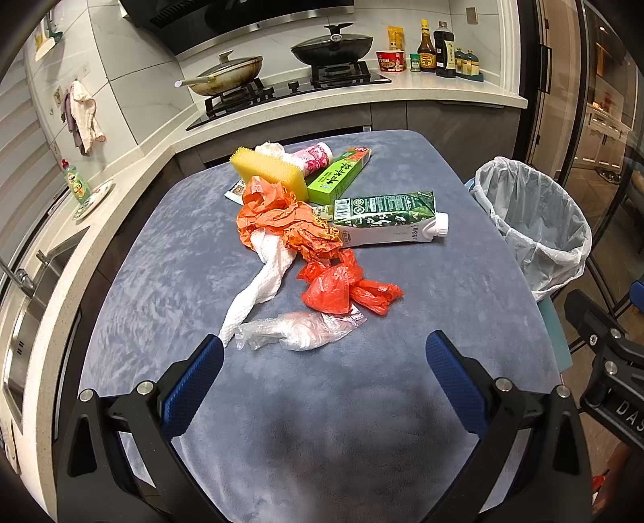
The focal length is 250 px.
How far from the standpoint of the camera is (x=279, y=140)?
0.728m

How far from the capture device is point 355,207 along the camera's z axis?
27.3cm

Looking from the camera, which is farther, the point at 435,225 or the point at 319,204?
the point at 319,204

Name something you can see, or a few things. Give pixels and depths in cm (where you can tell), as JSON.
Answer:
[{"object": "sink", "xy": [28, 314]}, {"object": "green box", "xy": [337, 174], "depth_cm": 36.4}, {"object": "yellow sponge", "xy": [267, 170], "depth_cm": 31.9}, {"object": "bin", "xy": [531, 225], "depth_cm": 39.6}, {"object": "kitchen counter", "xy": [403, 90], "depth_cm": 59.2}, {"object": "red plastic bag", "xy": [342, 288], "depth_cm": 23.1}]

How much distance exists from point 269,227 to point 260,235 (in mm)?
47

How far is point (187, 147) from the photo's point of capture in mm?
689

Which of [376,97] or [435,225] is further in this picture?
[376,97]

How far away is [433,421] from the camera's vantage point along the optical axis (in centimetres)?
16.2

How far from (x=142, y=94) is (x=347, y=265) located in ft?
3.488

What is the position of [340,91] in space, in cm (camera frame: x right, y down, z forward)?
(5.5, -51.4, 62.4)

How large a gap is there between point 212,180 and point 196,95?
0.940 metres

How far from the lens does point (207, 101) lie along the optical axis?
0.765 metres

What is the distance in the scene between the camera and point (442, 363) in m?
0.093

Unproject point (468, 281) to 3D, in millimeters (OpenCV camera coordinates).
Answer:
(161, 22, 239)

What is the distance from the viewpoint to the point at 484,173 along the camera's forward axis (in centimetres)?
36.1

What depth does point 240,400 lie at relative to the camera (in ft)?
0.676

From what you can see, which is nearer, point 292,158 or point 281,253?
point 281,253

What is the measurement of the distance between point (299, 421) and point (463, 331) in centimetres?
17.4
